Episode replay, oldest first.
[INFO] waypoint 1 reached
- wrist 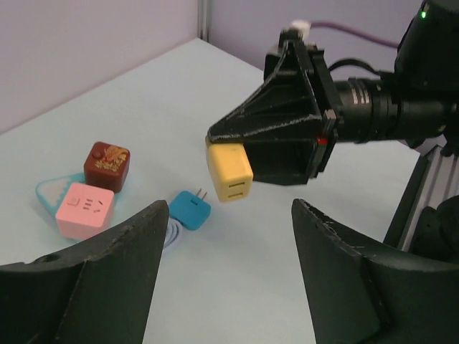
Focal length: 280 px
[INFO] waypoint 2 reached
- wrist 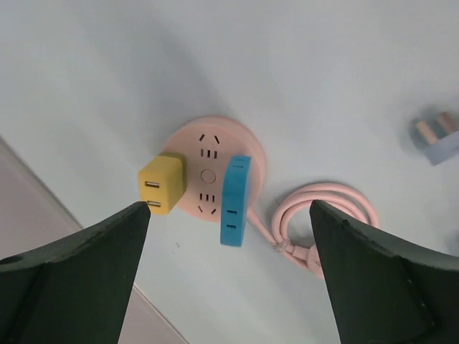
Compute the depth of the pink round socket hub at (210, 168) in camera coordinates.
25.7 cm
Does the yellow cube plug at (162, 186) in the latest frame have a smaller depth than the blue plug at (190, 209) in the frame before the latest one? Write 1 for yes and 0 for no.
1
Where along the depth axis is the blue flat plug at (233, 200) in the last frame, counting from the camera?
20.3 cm
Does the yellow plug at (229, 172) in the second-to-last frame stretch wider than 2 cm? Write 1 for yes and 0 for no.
1
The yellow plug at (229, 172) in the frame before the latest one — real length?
4.4 cm
